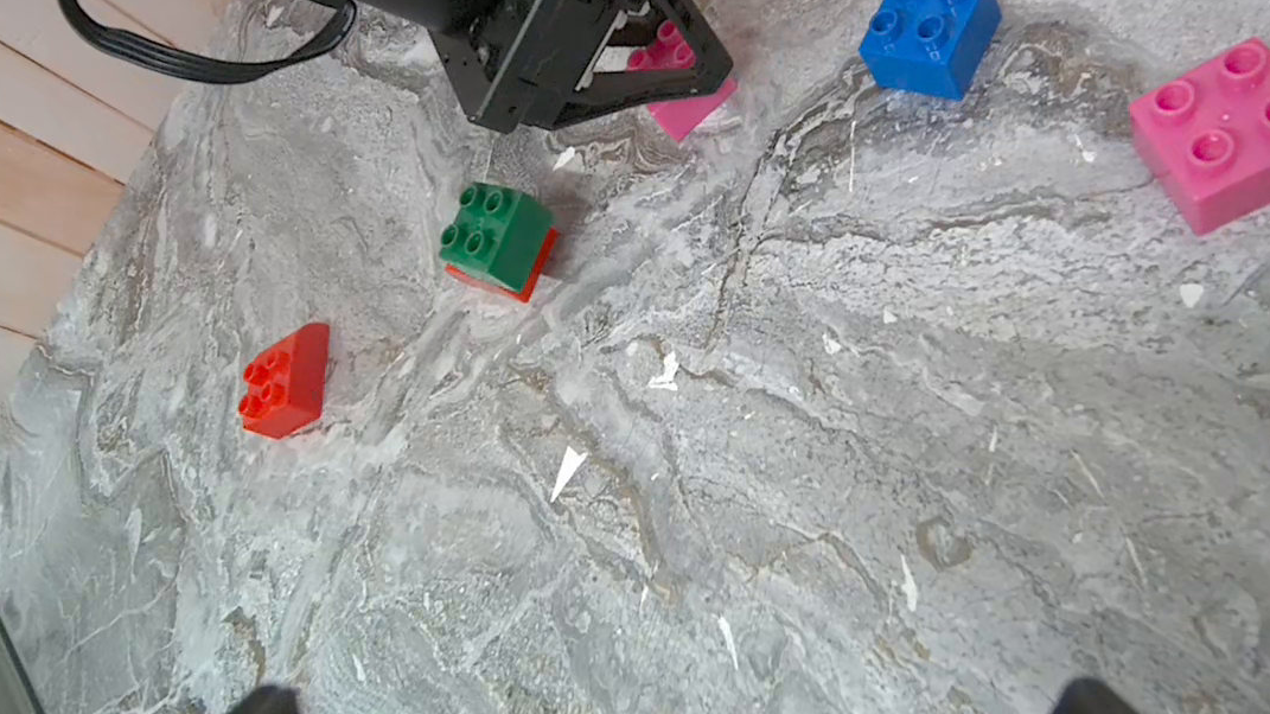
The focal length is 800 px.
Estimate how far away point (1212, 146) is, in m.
0.195
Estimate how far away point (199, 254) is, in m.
0.529
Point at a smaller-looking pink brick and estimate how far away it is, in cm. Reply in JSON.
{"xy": [1237, 141], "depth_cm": 19.3}
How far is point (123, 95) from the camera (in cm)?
64.3
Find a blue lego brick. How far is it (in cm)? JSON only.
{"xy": [936, 23], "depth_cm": 25.0}
